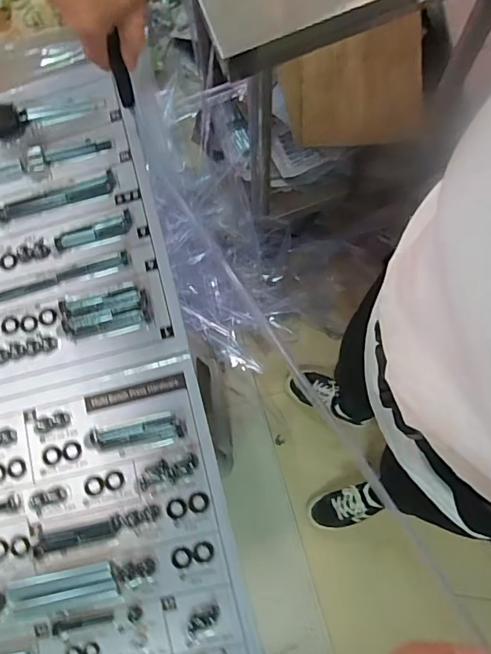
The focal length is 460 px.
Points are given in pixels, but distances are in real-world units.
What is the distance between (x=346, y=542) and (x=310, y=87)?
1216 mm

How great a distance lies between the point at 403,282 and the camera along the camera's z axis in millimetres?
358

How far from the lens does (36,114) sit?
513 millimetres

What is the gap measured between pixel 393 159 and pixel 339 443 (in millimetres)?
805

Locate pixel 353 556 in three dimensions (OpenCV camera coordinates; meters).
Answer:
(0.308, 0.664, 1.269)

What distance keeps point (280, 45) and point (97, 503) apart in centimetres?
71.0

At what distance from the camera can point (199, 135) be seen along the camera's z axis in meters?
1.355

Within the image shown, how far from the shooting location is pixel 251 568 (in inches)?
48.92

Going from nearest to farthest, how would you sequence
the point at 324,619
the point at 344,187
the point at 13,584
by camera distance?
the point at 13,584, the point at 324,619, the point at 344,187

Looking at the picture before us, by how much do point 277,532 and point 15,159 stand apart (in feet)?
3.815

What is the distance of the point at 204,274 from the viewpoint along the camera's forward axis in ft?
4.461

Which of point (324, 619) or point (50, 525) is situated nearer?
point (50, 525)

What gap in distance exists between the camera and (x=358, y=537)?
4.172 ft

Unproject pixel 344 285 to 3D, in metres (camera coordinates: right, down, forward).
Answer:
(0.271, -0.103, 1.357)

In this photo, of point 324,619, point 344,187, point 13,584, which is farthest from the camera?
point 344,187

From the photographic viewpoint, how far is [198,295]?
52.03 inches

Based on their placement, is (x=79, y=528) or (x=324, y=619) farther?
(x=324, y=619)

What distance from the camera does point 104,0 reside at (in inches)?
14.48

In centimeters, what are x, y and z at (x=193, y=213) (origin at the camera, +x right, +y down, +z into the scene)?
(-15.9, -31.8, 138.0)

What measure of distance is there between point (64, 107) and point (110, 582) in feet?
1.623

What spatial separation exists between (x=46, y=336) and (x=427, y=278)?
0.349 meters

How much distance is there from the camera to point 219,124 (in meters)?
1.365

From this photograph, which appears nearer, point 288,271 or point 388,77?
point 388,77
